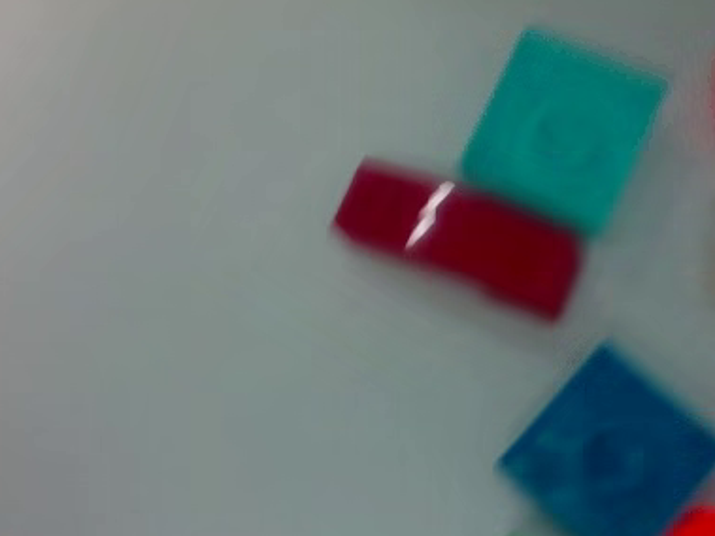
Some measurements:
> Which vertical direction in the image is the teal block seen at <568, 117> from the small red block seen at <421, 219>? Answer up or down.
Up
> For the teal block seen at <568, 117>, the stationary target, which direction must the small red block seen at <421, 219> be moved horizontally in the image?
Right
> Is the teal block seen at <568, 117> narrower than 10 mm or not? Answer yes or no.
No
